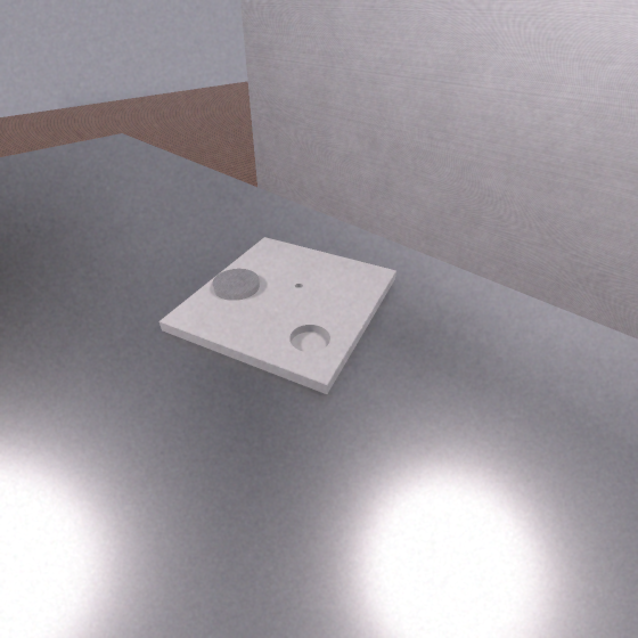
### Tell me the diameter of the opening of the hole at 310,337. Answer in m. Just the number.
0.032

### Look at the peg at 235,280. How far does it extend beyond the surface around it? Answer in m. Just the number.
0.006

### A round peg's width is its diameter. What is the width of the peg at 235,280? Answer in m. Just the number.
0.042

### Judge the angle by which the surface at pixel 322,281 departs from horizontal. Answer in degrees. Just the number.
0

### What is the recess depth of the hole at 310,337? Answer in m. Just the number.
0.008

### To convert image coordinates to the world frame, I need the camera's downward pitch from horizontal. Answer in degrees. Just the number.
40

